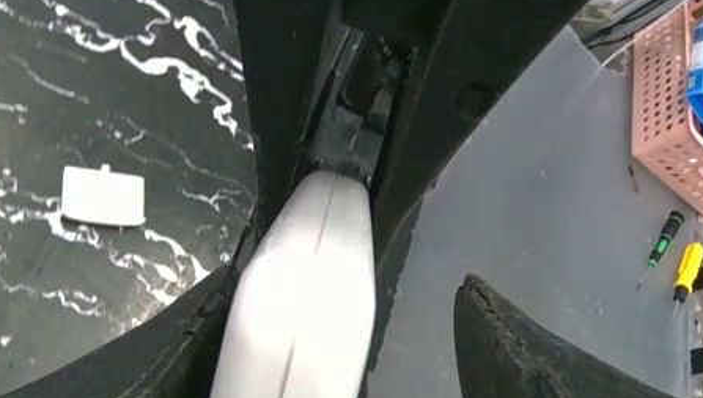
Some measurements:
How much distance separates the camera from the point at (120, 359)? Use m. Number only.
0.094
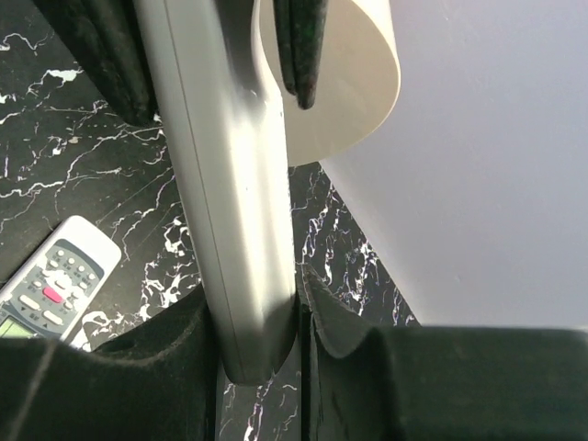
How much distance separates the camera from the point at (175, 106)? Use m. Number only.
0.071
